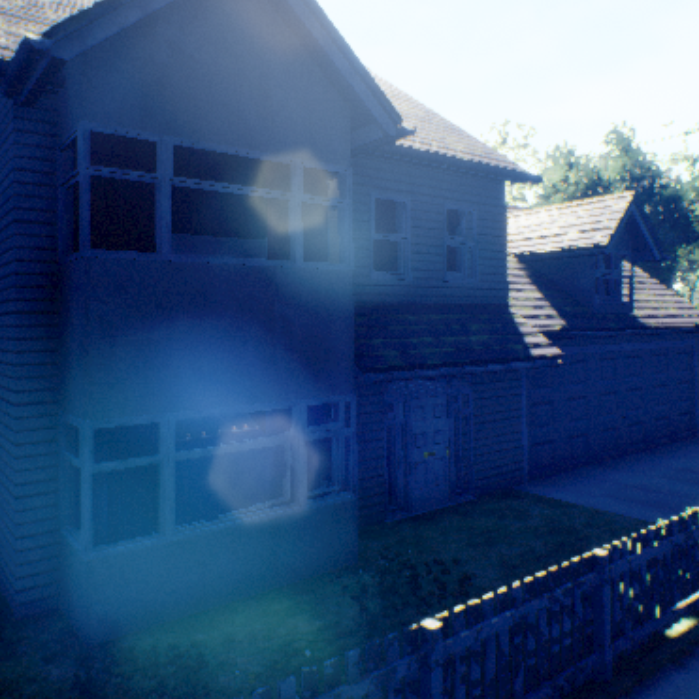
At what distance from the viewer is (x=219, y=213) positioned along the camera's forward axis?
15964mm

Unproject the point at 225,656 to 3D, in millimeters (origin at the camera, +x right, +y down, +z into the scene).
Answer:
(-1402, 3371, 6777)

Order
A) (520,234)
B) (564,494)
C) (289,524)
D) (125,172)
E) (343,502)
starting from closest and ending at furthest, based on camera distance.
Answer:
(125,172) < (289,524) < (343,502) < (564,494) < (520,234)

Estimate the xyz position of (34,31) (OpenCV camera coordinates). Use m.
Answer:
(-4.62, -4.69, 8.11)

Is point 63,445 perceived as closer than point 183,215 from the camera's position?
Yes

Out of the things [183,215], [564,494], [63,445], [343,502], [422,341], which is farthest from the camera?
[183,215]

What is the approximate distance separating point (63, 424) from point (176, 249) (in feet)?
40.8

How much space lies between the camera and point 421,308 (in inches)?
470

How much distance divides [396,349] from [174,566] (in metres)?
4.86

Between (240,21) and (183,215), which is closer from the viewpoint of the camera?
(240,21)

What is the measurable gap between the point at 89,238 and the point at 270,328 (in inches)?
108

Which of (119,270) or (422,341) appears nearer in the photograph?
(119,270)

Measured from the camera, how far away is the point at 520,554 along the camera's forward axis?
10035 millimetres

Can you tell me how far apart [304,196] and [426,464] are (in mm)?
6096

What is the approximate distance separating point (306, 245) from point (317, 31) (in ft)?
10.0

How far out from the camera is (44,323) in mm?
7428

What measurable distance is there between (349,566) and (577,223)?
11926 millimetres

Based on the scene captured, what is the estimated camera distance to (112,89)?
6790mm

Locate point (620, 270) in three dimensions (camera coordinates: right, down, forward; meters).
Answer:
(7.49, -2.28, 17.76)

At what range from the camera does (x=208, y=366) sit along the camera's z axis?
7753 millimetres

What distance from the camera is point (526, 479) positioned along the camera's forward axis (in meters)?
14.4

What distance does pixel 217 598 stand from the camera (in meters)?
7.95

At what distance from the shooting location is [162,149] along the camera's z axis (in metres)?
7.23
